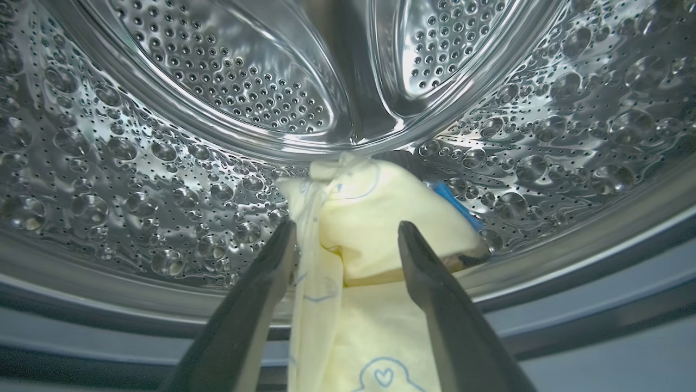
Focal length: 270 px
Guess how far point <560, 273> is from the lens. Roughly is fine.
Around 13 cm
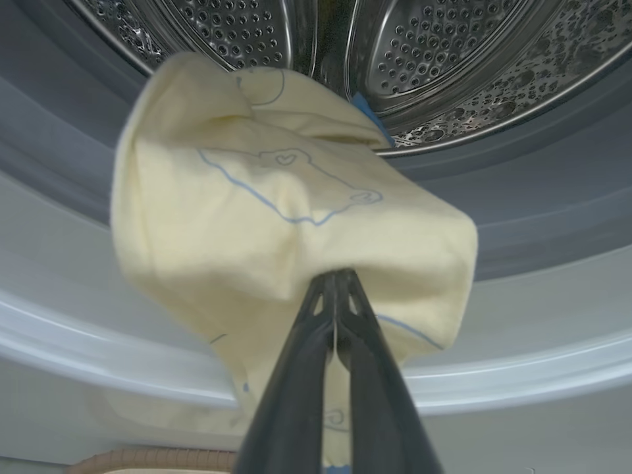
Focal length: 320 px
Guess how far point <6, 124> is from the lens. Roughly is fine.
Around 9 cm
